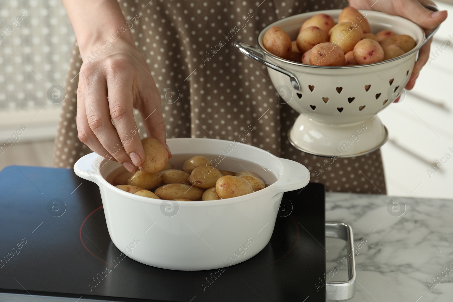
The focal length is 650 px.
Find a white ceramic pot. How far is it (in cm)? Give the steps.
Position in the image: (197, 219)
Edge pixels: (106, 221), (307, 181)
Size in pixels = sqrt((307 - 106)**2 + (221 - 181)**2) = 205 px
Physical size ~ 25.3 cm
Depth = focal length * physical size / size in pixels = 650 * 25.3 / 205 = 80.2 cm
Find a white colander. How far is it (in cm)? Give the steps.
Position in the image: (339, 89)
Edge pixels: (285, 101), (435, 30)
Size in pixels = sqrt((435 - 285)**2 + (101 - 30)**2) = 166 px
Physical size ~ 21.6 cm
Depth = focal length * physical size / size in pixels = 650 * 21.6 / 166 = 84.6 cm
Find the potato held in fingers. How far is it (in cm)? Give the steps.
Position in the image: (153, 156)
Edge pixels: (152, 137), (154, 172)
Size in pixels = sqrt((154 - 152)**2 + (172 - 137)**2) = 35 px
Physical size ~ 4.6 cm
Depth = focal length * physical size / size in pixels = 650 * 4.6 / 35 = 85.4 cm
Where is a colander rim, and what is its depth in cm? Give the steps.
Position in the image: (335, 67)
Edge pixels: (259, 48), (425, 41)
Size in pixels = sqrt((425 - 259)**2 + (48 - 41)**2) = 166 px
Physical size ~ 20.8 cm
Depth = focal length * physical size / size in pixels = 650 * 20.8 / 166 = 81.4 cm
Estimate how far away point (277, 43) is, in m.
0.842
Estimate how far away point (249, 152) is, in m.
0.915
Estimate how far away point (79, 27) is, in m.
0.984
